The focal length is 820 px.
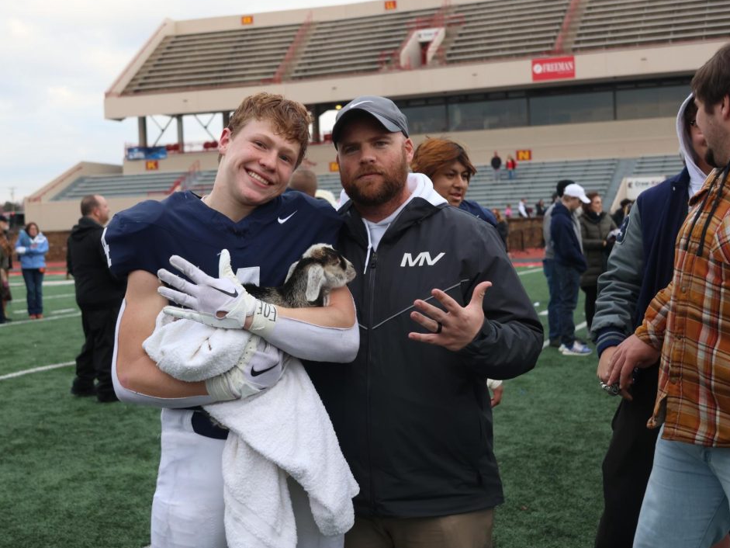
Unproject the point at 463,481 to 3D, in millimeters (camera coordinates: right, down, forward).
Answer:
(268, 565, 2232)

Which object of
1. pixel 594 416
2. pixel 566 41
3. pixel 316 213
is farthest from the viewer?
pixel 566 41

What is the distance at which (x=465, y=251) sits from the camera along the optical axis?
7.40ft

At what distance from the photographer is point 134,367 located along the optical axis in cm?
189

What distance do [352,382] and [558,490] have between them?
9.24 feet

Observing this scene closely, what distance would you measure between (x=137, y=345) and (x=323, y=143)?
37.7 meters

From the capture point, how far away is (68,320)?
13.2 m

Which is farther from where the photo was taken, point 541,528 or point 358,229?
point 541,528

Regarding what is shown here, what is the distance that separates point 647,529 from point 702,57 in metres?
34.6

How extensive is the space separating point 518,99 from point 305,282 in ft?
122

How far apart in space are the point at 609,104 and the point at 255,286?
121 feet

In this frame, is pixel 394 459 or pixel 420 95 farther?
pixel 420 95

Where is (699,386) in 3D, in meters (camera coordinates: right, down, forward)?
(0.82, 0.28, 2.04)

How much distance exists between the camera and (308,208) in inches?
85.6

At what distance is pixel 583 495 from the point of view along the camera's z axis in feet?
15.0

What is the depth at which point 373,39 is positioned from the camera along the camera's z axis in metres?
40.9

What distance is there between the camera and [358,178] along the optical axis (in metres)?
2.30

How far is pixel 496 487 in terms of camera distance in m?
2.29

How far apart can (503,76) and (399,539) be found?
35.5 m

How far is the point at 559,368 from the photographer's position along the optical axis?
8118mm

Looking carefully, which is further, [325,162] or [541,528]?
[325,162]

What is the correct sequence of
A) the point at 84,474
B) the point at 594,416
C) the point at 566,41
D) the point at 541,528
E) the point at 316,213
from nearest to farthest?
the point at 316,213 → the point at 541,528 → the point at 84,474 → the point at 594,416 → the point at 566,41

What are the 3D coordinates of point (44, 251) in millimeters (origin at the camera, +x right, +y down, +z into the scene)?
(-5448, -391, 13694)
